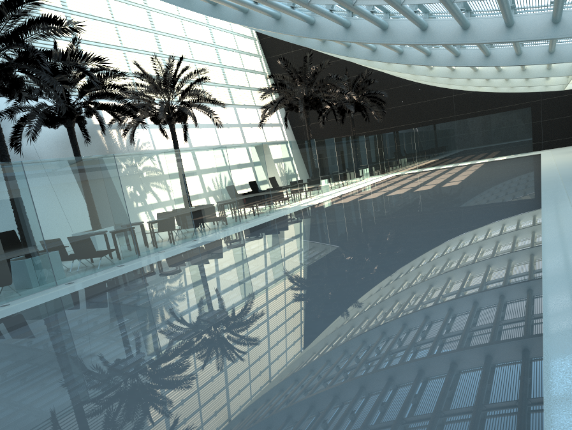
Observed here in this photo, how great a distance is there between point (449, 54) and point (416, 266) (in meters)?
13.6

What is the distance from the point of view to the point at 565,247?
25.6ft

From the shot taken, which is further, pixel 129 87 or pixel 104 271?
pixel 129 87

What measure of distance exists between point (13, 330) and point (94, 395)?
169 inches

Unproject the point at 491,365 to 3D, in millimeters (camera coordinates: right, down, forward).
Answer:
(1605, 1154, 4164)

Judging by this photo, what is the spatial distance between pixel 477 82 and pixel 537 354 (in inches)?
1145

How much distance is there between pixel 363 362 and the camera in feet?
15.4

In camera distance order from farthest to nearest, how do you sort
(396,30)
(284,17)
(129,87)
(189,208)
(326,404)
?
(129,87)
(189,208)
(284,17)
(396,30)
(326,404)

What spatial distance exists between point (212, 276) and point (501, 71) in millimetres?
19290

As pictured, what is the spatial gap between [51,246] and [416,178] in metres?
21.4

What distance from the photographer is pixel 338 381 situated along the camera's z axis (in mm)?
4346

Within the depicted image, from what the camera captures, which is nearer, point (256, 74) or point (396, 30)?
point (396, 30)

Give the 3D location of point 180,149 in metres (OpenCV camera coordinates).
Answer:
(-3.10, -1.86, 17.19)

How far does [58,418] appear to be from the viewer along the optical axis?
455cm

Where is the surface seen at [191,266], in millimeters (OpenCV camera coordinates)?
(-2028, 1106, 11999)

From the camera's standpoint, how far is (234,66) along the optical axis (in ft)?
124

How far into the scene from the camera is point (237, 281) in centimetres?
944

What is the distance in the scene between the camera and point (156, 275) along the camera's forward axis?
1156 cm

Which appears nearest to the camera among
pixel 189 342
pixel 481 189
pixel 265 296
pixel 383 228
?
pixel 189 342

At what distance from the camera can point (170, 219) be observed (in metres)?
16.2

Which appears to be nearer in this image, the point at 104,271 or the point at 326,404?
the point at 326,404

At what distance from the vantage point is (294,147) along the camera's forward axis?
25.1m

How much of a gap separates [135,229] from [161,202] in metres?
1.44
